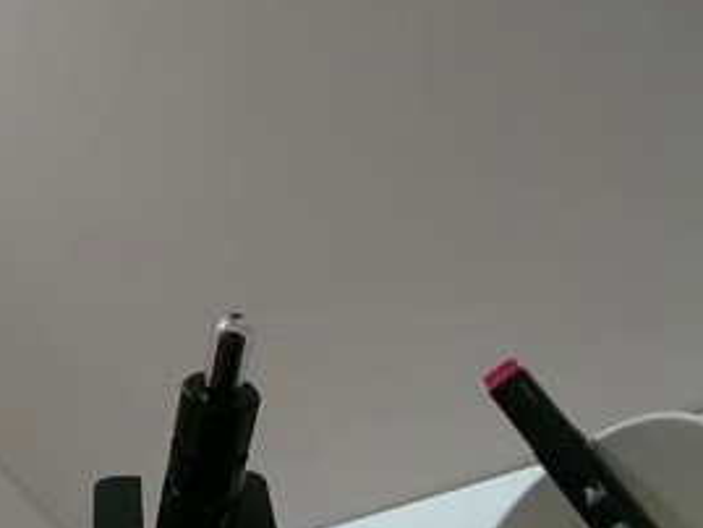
Prompt: What distance is there between the point at (19, 69) and the red cap located at (505, 375)? Give it in cm.
Response: 37.7 cm

Prompt: Compute the depth of the red cap located at (505, 375) in camera coordinates. Give it in cm.
Response: 34.9 cm

Prompt: Say whether the point at (670, 280) is located less than 76 cm from the camera that shot this. (yes/no)
Response: yes

Prompt: how far away is the point at (678, 312) from the camera in this shot
Give it in cm.
Response: 51.1 cm

Prompt: Q: distance between the point at (382, 526) and the point at (670, 280)? Give it in cm.
Response: 27.8 cm

Prompt: what's the real distance the point at (22, 424) to the point at (678, 312)
Give it in cm.
Response: 56.0 cm

Prompt: Does the point at (427, 406) lie farther from the camera than the point at (22, 424)? (yes/no)
Response: no

